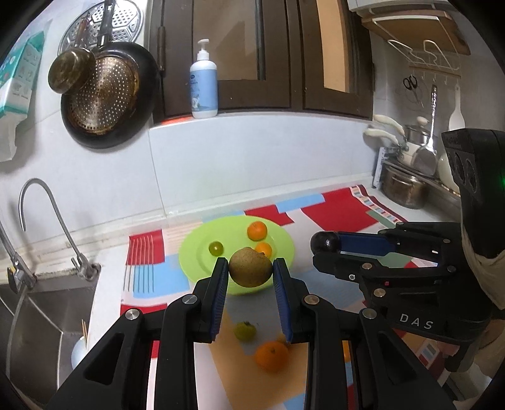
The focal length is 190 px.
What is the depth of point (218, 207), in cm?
45.5
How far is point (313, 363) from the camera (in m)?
0.047
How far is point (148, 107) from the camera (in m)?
0.289
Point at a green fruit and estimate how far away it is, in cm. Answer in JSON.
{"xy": [244, 330], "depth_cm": 21.2}
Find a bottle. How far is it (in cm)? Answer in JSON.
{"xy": [204, 70], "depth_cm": 30.5}
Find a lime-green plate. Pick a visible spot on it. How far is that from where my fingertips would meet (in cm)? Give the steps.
Where the fingertips would meet: at (249, 264), depth ≈ 13.1 cm
Lime-green plate: at (197, 262), depth ≈ 33.6 cm
Forward = object depth - fingertip depth = 33.6 - 13.1 = 20.5 cm
Right of the fingertips ≈ -9.6 cm
Down from the fingertips ≈ 5.4 cm
Distance = √(forward² + right² + down²) = √(20.5² + (-9.6)² + 5.4²) = 23.3 cm
